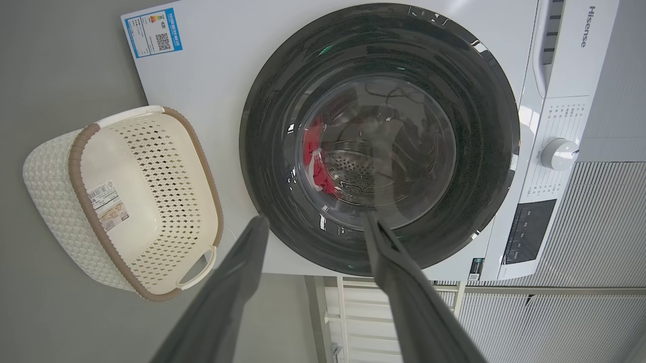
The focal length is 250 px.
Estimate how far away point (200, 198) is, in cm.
49.7
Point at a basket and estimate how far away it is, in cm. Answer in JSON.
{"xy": [117, 177], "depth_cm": 43.0}
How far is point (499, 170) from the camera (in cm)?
36.7
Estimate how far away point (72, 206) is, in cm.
26.8
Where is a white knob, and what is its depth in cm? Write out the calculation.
Pixel: (559, 154)
Edges: (544, 149), (575, 160)
Span in pixels = sqrt((575 - 544)**2 + (160 - 149)**2) = 33 px
Physical span ~ 5.3 cm
Distance = focal length * physical span / span in pixels = 250 * 5.3 / 33 = 40.2 cm
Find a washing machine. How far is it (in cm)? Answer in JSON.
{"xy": [397, 109], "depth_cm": 42.2}
